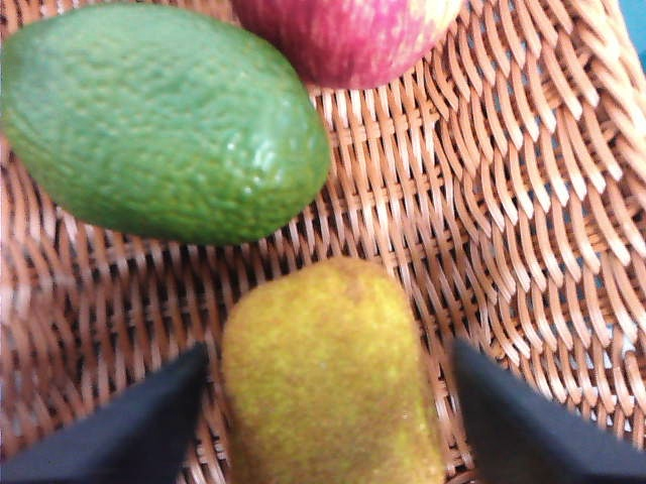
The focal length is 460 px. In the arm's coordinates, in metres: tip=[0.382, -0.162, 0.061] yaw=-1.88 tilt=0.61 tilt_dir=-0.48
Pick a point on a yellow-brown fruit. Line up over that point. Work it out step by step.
Yellow-brown fruit: at (329, 372)
Going straight down, the gripper lands at: (334, 352)
Error right in the picture: about -0.004 m
Error up in the picture: about -0.004 m
Picture right, in the arm's axes = (cos(yaw), sin(yaw)) = (cos(-1.88), sin(-1.88)) = (-0.304, -0.953)
Picture up, in the arm's axes = (-sin(yaw), cos(yaw)) = (0.953, -0.304)
Move = error right * picture right + error up * picture up = -0.004 * (-0.304, -0.953) + (-0.004) * (0.953, -0.304) = (-0.003, 0.005) m
New position = tip + move = (0.382, -0.162) + (-0.003, 0.005) = (0.379, -0.157) m
Distance to move = sqrt((-0.003)^2 + 0.005^2) = 0.006 m
Lined up already (within 0.02 m)? 0.006 < 0.02, so yes
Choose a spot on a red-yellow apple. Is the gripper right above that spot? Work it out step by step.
Red-yellow apple: at (348, 35)
Going straight down, the gripper lands at: (334, 352)
Error right in the picture: about 0.001 m
Error up in the picture: about 0.077 m
Picture right, in the arm's axes = (cos(yaw), sin(yaw)) = (cos(-1.88), sin(-1.88)) = (-0.304, -0.953)
Picture up, in the arm's axes = (-sin(yaw), cos(yaw)) = (0.953, -0.304)
Move = error right * picture right + error up * picture up = 0.001 * (-0.304, -0.953) + 0.077 * (0.953, -0.304) = (0.073, -0.024) m
New position = tip + move = (0.382, -0.162) + (0.073, -0.024) = (0.455, -0.186) m
Distance to move = sqrt(0.073^2 + (-0.024)^2) = 0.077 m
Lined up (within 0.02 m)? 0.077 >= 0.02, so no
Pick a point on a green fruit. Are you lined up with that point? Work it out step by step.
Green fruit: at (160, 122)
Going straight down, the gripper lands at: (334, 352)
Error right in the picture: about -0.041 m
Error up in the picture: about 0.050 m
Picture right, in the arm's axes = (cos(yaw), sin(yaw)) = (cos(-1.88), sin(-1.88)) = (-0.304, -0.953)
Picture up, in the arm's axes = (-sin(yaw), cos(yaw)) = (0.953, -0.304)
Move = error right * picture right + error up * picture up = -0.041 * (-0.304, -0.953) + 0.050 * (0.953, -0.304) = (0.060, 0.024) m
New position = tip + move = (0.382, -0.162) + (0.060, 0.024) = (0.442, -0.138) m
Distance to move = sqrt(0.060^2 + 0.024^2) = 0.065 m
Lined up (within 0.02 m)? 0.065 >= 0.02, so no
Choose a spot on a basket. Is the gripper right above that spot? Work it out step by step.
Basket: at (526, 202)
Going straight down, the gripper lands at: (334, 352)
Error right in the picture: about 0.060 m
Error up in the picture: about 0.045 m
Picture right, in the arm's axes = (cos(yaw), sin(yaw)) = (cos(-1.88), sin(-1.88)) = (-0.304, -0.953)
Picture up, in the arm's axes = (-sin(yaw), cos(yaw)) = (0.953, -0.304)
Move = error right * picture right + error up * picture up = 0.060 * (-0.304, -0.953) + 0.045 * (0.953, -0.304) = (0.025, -0.071) m
New position = tip + move = (0.382, -0.162) + (0.025, -0.071) = (0.407, -0.233) m
Distance to move = sqrt(0.025^2 + (-0.071)^2) = 0.075 m
Lined up (within 0.02 m)? 0.075 >= 0.02, so no
